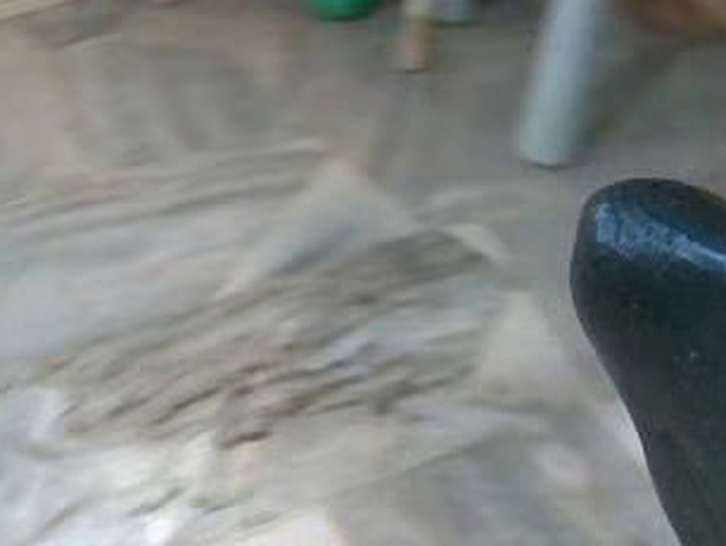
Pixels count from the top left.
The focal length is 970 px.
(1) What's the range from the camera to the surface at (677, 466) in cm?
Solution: 9.1
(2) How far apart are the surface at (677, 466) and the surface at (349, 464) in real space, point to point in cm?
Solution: 95.1
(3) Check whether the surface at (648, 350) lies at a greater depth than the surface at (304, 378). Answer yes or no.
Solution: no
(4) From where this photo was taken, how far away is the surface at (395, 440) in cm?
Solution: 104.4
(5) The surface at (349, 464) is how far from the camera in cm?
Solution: 102.4
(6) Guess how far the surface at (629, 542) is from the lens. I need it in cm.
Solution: 98.4
